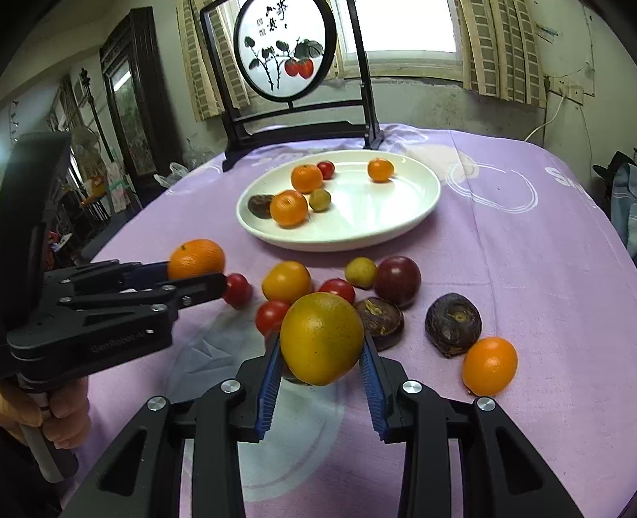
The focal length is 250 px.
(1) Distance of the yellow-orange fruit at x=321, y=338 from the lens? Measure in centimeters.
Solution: 9.5 cm.
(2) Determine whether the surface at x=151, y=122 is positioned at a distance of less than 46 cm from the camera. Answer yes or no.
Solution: No.
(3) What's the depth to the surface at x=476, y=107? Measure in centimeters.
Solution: 75.3 cm.
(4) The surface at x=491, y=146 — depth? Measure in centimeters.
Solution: 39.4 cm.
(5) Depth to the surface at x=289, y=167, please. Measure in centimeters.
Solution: 39.4 cm.
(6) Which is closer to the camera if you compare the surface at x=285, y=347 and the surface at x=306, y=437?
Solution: The surface at x=285, y=347.
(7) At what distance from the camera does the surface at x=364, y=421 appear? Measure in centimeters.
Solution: 13.3 cm.
